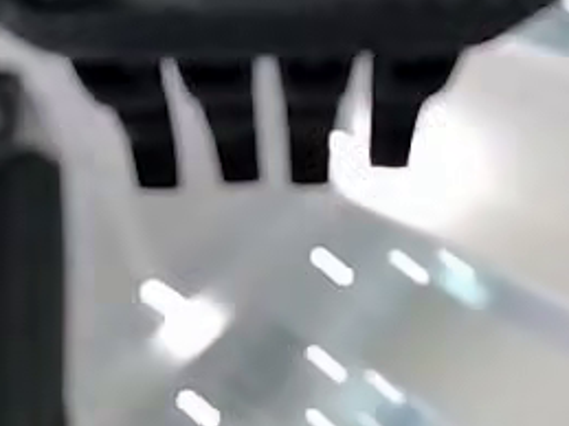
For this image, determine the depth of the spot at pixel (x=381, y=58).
102 mm
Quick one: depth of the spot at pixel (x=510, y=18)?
71 mm
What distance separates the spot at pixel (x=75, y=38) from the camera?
70 mm
